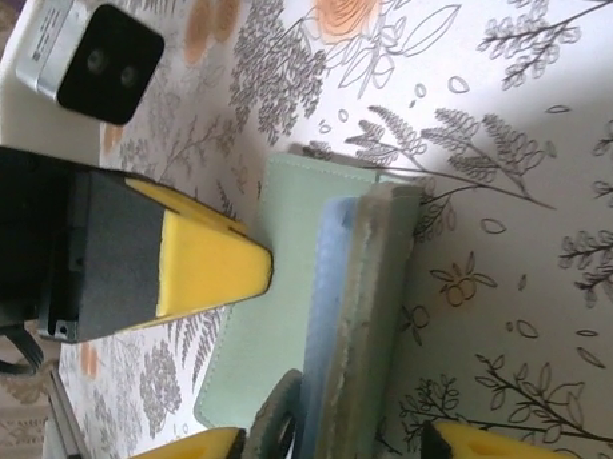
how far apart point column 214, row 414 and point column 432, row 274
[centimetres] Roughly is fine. Approx. 13 centimetres.
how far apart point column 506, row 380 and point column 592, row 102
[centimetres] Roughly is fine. Approx. 6 centimetres.
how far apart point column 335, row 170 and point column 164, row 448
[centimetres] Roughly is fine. Approx. 11 centimetres.
